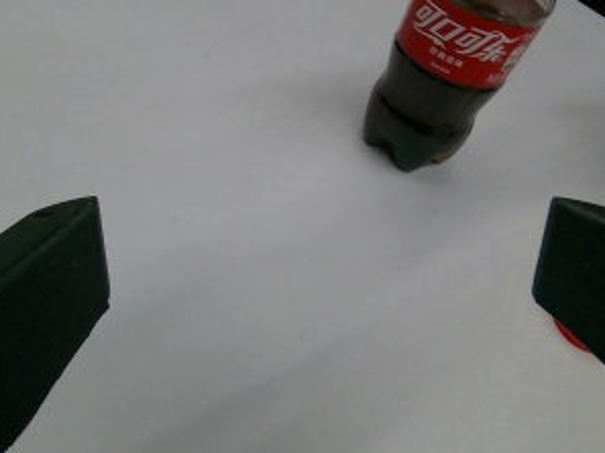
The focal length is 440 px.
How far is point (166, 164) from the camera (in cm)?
22.2
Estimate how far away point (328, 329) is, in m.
0.186
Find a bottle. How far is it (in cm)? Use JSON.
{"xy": [481, 7], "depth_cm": 18.8}
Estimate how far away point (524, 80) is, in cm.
36.5
